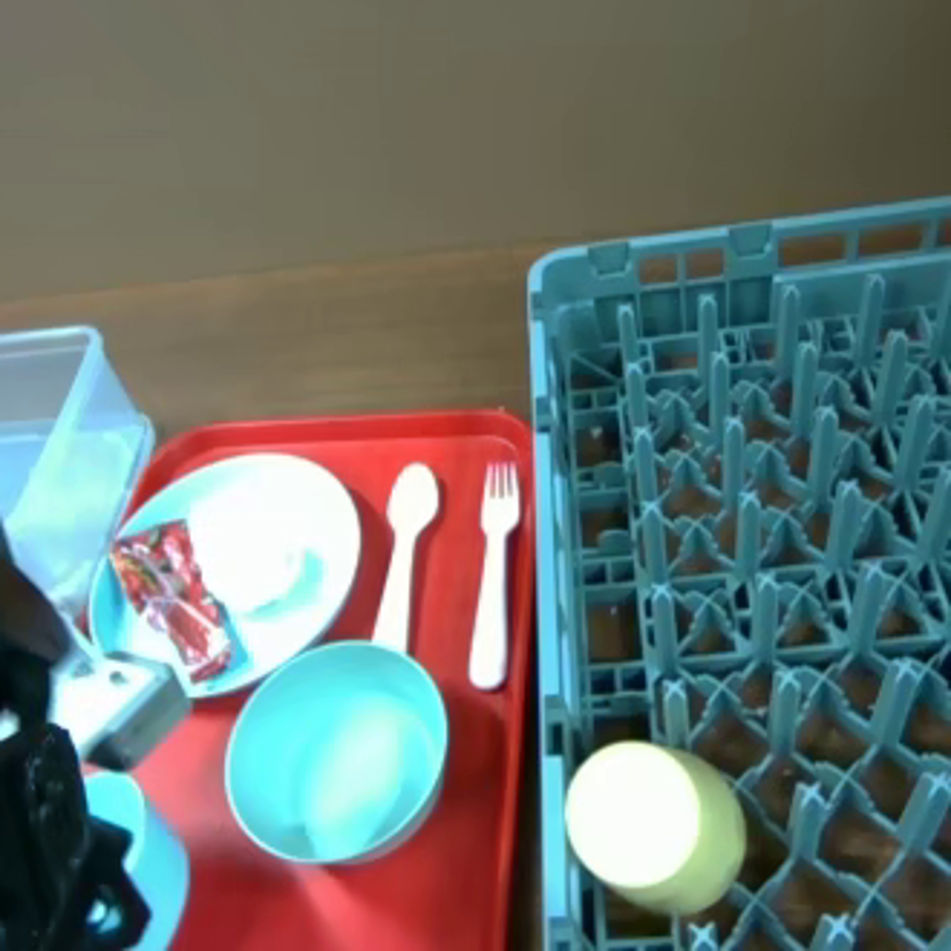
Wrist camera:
Operator: If a tag for the gripper must sit beside it facing the cup, should it go on the gripper's right or left side?
Robot: Right.
Operator: If every pixel's x were replaced by width minus x, which side would the cup land on, left or right?
Robot: Left.
